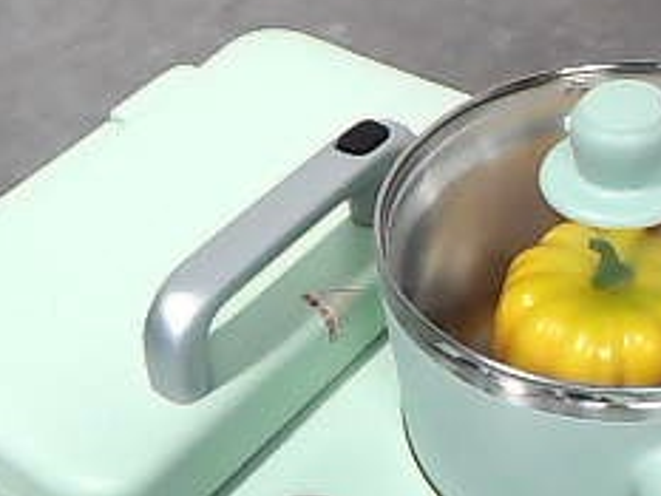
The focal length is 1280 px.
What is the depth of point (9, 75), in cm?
76.9
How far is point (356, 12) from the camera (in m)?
0.768
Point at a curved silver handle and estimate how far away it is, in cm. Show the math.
Pixel: (341, 171)
Edge pixels: (150, 375), (390, 122)
Size in the image = √((390 − 150)² + (375 − 122)²) = 349 px
Actual size ≈ 13.2 cm
Depth = focal length × actual size / size in the image = 1280 × 13.2 / 349 = 48.4 cm
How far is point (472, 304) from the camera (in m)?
0.462
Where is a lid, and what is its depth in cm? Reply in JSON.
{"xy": [625, 143], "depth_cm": 37.1}
